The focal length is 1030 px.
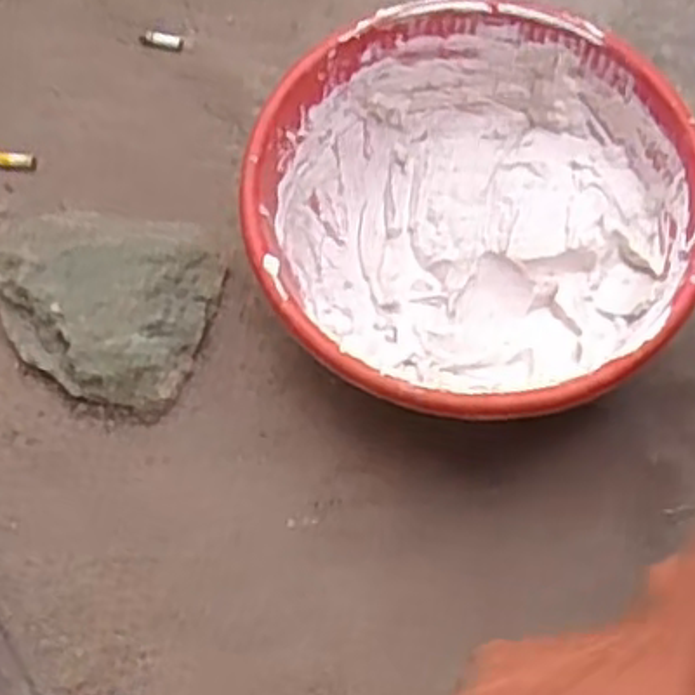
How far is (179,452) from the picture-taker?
0.61 metres

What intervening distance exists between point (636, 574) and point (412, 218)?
254 millimetres

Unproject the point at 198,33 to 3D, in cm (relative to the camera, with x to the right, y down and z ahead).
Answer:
(-10.3, -22.1, 73.6)

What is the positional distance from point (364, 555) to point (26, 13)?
46.4 centimetres

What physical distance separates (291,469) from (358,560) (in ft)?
0.21

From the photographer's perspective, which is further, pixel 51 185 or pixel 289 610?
pixel 51 185

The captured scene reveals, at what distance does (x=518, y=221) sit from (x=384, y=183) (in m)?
0.10

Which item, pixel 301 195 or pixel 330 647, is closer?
pixel 330 647

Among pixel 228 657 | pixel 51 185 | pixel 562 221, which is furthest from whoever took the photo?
pixel 51 185

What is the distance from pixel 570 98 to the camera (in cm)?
63.3

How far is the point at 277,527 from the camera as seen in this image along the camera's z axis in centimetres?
59.1

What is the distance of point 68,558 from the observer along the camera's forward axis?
1.927ft

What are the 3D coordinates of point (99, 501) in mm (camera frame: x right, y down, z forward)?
(-138, 86, 601)

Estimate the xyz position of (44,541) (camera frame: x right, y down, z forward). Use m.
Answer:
(-0.165, 0.106, 0.592)

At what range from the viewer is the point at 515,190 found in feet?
2.08

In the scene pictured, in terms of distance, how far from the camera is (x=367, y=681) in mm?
555

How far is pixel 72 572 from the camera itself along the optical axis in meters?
0.58

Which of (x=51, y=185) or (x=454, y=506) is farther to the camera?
(x=51, y=185)

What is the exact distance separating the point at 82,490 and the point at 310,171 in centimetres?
23.0

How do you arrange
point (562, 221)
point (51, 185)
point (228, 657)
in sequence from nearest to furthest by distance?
point (228, 657) < point (562, 221) < point (51, 185)

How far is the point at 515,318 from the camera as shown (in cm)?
61.8

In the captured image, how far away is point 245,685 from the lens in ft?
1.83

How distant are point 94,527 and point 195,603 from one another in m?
0.07
